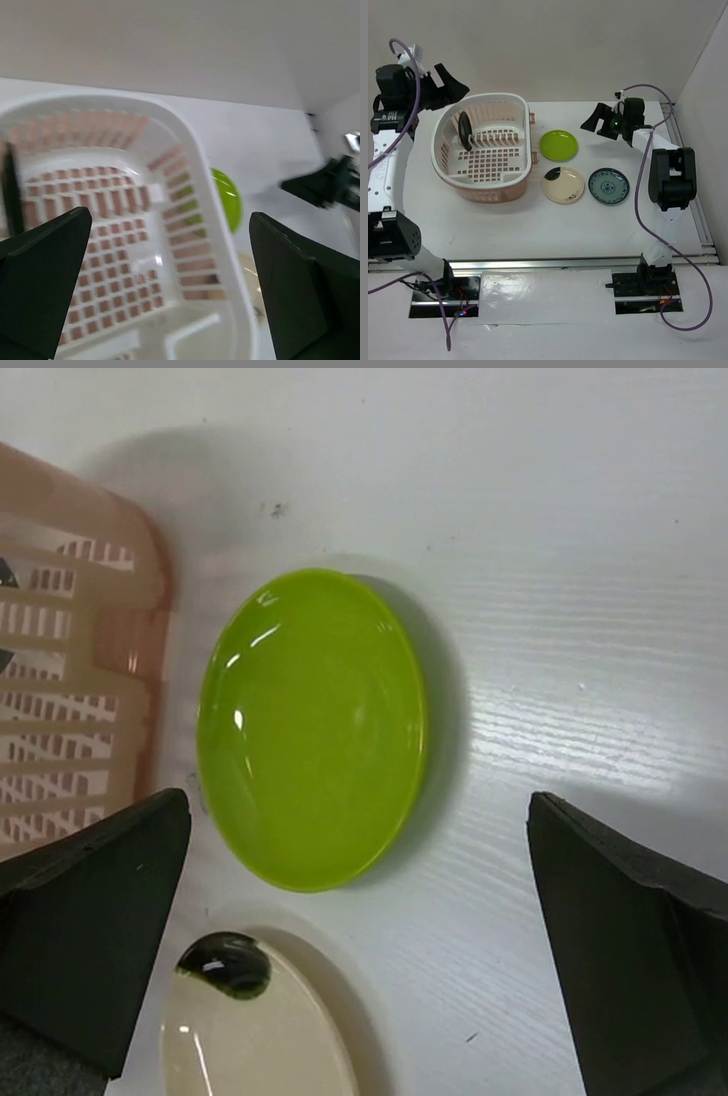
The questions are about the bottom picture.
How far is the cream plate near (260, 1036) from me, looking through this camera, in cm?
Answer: approximately 31.0 cm
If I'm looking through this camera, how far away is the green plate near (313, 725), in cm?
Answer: approximately 29.1 cm
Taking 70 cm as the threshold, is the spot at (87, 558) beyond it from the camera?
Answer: no
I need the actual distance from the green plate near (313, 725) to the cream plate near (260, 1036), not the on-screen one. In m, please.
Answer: approximately 0.165 m
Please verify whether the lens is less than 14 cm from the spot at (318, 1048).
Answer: no
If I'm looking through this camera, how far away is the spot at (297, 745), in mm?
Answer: approximately 297 mm
